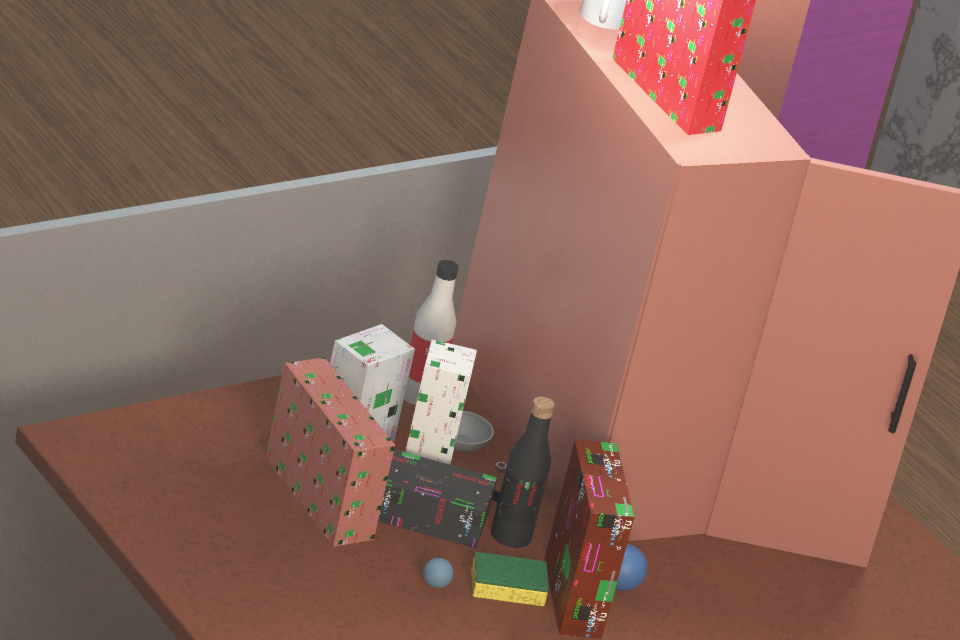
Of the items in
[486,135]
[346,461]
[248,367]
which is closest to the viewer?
[346,461]

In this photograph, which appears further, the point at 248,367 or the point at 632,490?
the point at 248,367

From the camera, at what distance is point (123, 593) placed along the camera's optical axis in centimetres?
608.0

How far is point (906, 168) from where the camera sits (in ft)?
25.126

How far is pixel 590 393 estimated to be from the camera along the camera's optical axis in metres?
5.441

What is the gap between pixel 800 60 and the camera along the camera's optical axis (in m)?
6.898

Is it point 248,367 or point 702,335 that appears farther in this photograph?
point 248,367

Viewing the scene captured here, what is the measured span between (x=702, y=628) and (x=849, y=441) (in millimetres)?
347

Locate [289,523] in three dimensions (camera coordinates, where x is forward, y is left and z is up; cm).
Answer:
(540.6, 26.7, -28.6)

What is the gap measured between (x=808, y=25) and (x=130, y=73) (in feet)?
5.216

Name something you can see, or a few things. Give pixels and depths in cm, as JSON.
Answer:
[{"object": "box", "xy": [588, 538], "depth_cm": 522.3}]

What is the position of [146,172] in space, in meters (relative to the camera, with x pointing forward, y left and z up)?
(7.473, 0.647, 0.286)

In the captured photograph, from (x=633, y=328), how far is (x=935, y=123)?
2.421 meters

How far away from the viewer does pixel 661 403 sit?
5400 millimetres

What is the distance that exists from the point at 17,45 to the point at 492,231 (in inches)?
92.22

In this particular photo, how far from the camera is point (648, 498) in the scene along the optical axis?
216.46 inches

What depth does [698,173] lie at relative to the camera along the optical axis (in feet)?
17.000

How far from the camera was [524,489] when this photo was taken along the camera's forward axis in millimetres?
5408
